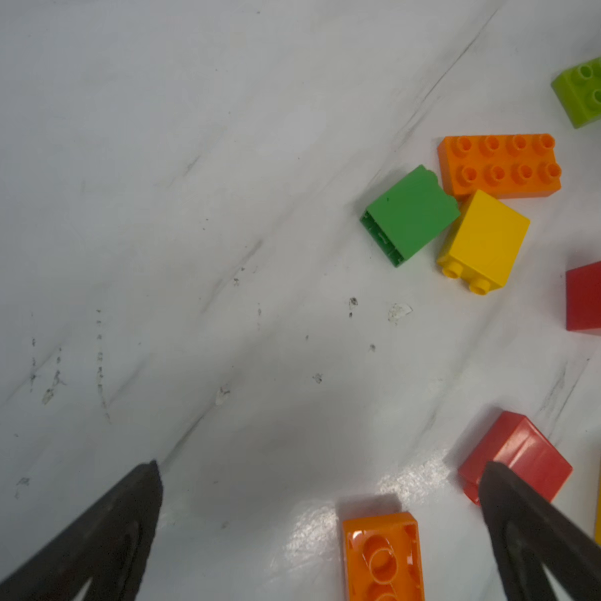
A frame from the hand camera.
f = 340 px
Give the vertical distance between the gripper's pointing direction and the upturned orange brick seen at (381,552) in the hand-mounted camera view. down 0.066 meters
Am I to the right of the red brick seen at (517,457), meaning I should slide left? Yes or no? no
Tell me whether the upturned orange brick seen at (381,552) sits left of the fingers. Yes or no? no
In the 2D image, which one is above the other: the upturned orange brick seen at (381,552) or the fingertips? the fingertips
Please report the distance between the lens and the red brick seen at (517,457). 0.151 meters
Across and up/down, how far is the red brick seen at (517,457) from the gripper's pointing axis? right 0.087 meters, down 0.042 meters
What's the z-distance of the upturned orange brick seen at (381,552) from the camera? 0.140 meters
